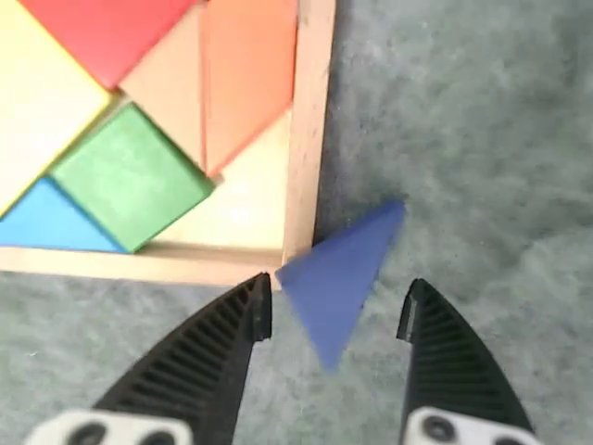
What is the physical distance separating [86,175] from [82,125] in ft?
0.052

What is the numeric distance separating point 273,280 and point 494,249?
7.8 cm

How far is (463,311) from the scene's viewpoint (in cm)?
15.9

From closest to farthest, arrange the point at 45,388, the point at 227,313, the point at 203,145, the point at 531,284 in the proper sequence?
the point at 227,313 < the point at 203,145 < the point at 531,284 < the point at 45,388

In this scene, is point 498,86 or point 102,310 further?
point 102,310

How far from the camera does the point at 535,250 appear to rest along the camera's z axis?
148 millimetres

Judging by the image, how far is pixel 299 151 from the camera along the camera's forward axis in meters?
0.129

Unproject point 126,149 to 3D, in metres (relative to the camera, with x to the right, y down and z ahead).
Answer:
(-0.051, -0.021, 0.130)

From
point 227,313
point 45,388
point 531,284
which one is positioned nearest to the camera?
point 227,313

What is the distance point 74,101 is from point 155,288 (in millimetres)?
70

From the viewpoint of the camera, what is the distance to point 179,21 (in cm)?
11.7

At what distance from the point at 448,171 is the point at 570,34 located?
51 millimetres

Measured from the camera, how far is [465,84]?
130 millimetres

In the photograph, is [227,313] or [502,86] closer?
[227,313]

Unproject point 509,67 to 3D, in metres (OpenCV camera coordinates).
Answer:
(0.066, -0.045, 0.128)

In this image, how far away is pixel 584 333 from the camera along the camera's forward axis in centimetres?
16.1

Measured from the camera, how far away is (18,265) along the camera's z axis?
0.146 metres

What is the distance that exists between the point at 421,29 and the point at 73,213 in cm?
12.3

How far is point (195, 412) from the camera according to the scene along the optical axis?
0.078 meters

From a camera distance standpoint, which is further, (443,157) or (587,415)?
(587,415)

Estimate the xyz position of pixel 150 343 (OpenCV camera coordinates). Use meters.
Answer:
(-0.056, 0.050, 0.167)

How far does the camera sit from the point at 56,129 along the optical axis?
0.129 m

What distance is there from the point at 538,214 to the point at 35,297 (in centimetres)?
18.4
